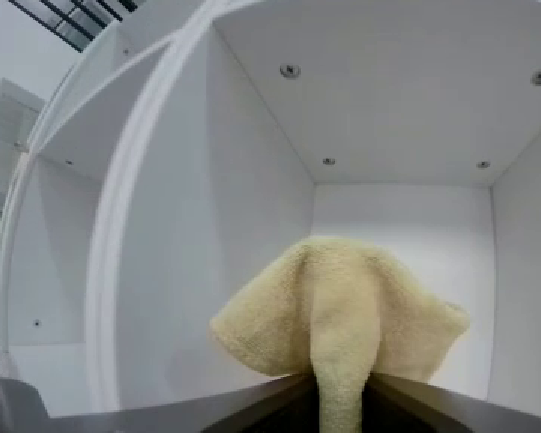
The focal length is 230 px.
Looking through the camera, the spot at pixel (254, 393) is about 0.070 m away.
Looking at the spot at pixel (185, 151) and the spot at pixel (215, 146), what sits nearer the lens is the spot at pixel (185, 151).
The z-distance from the camera to the spot at pixel (235, 140) is 0.175 m.
In camera coordinates, the spot at pixel (540, 290) has a depth of 0.097 m.
The spot at pixel (215, 146) and the spot at pixel (538, 336) are 0.299 m apart.
The vector from the spot at pixel (254, 393) to the spot at pixel (185, 151) has a length of 0.125 m.
Measured from the camera, the spot at pixel (538, 336) is 0.084 m away.
